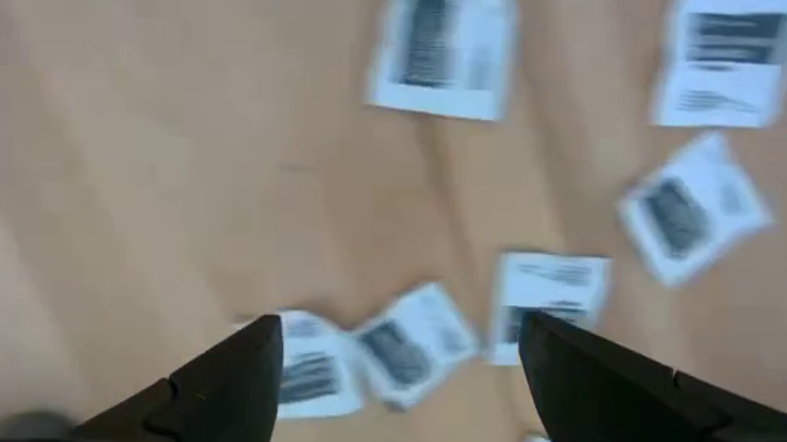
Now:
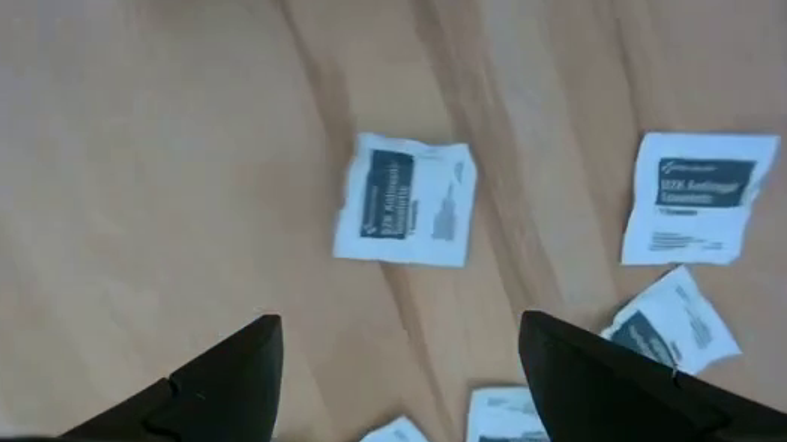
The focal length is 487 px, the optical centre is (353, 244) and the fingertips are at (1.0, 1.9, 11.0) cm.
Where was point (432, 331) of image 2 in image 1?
[463, 188]
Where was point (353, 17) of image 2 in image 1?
out of view
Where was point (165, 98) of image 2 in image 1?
out of view
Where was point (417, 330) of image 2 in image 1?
[448, 186]
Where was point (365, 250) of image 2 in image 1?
[400, 98]
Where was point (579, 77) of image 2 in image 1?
out of view
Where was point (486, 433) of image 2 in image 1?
[515, 303]
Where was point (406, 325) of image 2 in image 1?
[437, 182]
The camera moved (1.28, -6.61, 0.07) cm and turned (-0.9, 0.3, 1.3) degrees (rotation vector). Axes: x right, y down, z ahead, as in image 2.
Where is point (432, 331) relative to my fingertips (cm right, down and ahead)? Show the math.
Match in image 1: (463, 188)
Lens distortion: small
Without the rotation = (463, 188) rotated by (0.9, -0.3, -1.3) degrees = (459, 178)
Parallax in y = 178 − 331 = -153 px
Pixels from centre = 178 − 244 = -66 px
Depth = (focal length × move down − pixels from centre × move ahead) ÷ parallax = (487 × (-6.61) − (-66) × 0.07) ÷ (-153) = (-3219.07 − (-4.62)) ÷ (-153) = -3214.45 ÷ (-153) = 21.0 cm
Right of the camera = (x − centre x) × depth ÷ focal length = (432 − 353) × 21.0 ÷ 487 = 3.4 cm
Down from the camera = (y − centre y) × depth ÷ focal length = (331 − 244) × 21.0 ÷ 487 = 3.8 cm
Offset = (right, down, depth) − fingertips = (3.4, 3.8, 21.0) − (1.0, 1.9, 11.0) = (2.4, 1.9, 10.0) cm
Is that point where the fingertips would close? no
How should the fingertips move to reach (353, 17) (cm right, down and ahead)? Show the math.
Match in image 1: out of view, so can't triangulate
Depth ≈ 17.9 cm
Right of the camera = (x − centre x) × depth ÷ focal length = (353 − 353) × 17.9 ÷ 487 = 0.0 cm
Down from the camera = (y − centre y) × depth ÷ focal length = (17 − 244) × 17.9 ÷ 487 = -8.3 cm
Offset = (right, down, depth) − fingertips = (0.0, -8.3, 17.9) − (1.0, 1.9, 11.0) = (-1.0, -10.2, 6.9) cm
Is that point where the fingertips would close? no
